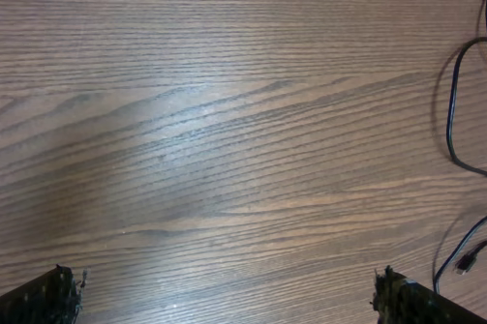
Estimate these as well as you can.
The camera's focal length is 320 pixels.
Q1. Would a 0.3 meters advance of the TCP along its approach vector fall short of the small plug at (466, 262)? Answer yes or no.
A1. no

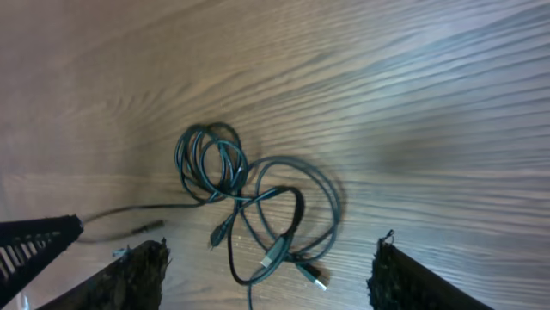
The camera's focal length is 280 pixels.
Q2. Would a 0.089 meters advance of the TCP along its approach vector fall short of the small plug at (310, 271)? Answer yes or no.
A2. yes

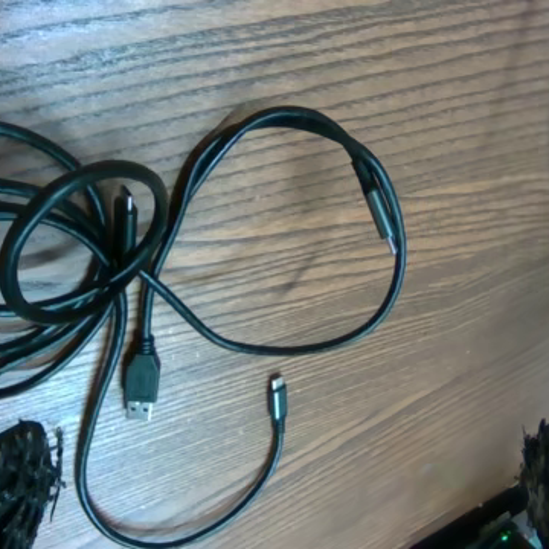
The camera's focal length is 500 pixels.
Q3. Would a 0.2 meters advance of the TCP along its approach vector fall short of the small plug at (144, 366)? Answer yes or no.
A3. no

